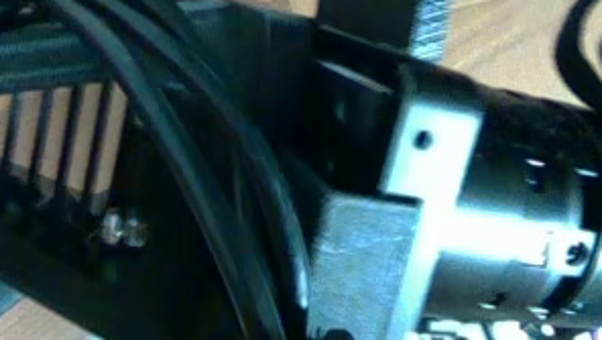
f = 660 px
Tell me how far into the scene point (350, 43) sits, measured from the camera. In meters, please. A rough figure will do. 0.12 m
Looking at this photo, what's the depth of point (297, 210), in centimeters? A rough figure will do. 11 cm
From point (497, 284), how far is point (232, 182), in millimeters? 62 mm
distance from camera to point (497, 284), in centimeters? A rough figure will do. 13 cm
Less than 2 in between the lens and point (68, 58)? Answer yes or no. No
